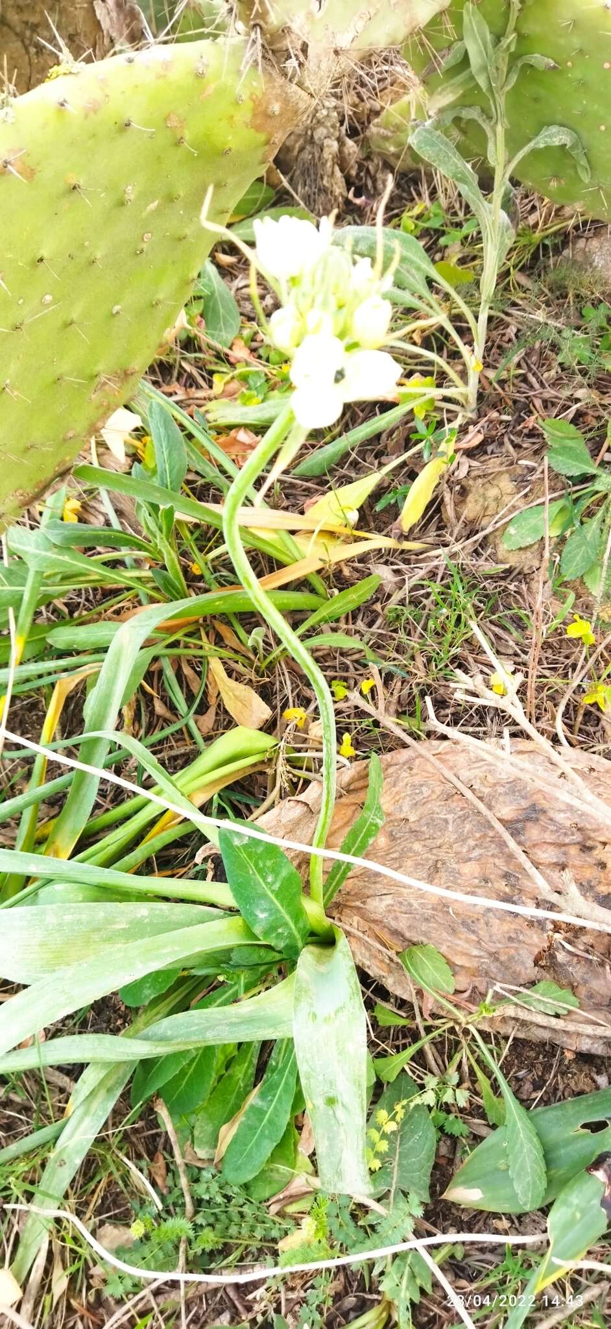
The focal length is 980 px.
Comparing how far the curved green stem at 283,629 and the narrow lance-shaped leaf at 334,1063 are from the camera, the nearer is the curved green stem.
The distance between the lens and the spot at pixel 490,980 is 704 millimetres.
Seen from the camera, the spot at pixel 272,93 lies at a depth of 682 millimetres.
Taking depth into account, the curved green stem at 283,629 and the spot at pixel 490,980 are 369 millimetres apart.
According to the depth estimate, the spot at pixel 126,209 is 665 millimetres from the camera.
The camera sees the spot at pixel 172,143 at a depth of 659 millimetres.
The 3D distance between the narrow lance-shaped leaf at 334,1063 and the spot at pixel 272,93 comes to 636 millimetres.
